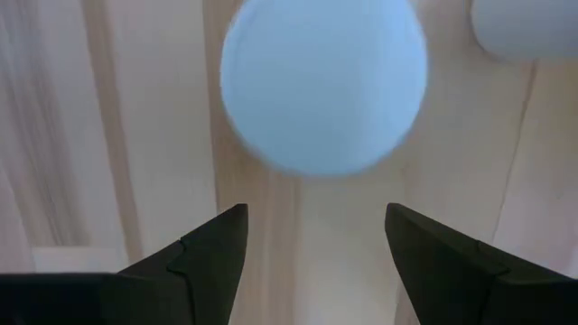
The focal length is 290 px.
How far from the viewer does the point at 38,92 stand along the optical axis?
0.114 meters

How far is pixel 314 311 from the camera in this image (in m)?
0.151

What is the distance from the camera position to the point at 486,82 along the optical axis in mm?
119

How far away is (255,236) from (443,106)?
101 mm

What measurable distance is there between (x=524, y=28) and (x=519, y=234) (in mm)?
100

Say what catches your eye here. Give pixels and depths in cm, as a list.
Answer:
- pill bottle (324, 86): 4.9 cm

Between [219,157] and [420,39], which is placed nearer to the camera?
[420,39]

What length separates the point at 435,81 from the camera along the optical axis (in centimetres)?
11.9

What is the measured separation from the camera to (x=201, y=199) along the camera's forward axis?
0.130 meters

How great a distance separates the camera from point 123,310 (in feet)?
0.129

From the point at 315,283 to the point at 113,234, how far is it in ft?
0.324

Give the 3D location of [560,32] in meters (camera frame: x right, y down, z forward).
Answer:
(0.078, -0.038, 0.084)

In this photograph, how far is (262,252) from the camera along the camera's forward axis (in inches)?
5.48

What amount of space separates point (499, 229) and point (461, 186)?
0.033 m

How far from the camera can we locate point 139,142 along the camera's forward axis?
12.1cm

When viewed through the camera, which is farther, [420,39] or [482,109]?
[482,109]

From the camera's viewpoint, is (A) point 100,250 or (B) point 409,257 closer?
(B) point 409,257

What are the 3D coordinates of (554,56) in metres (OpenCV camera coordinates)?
(0.086, -0.035, 0.095)
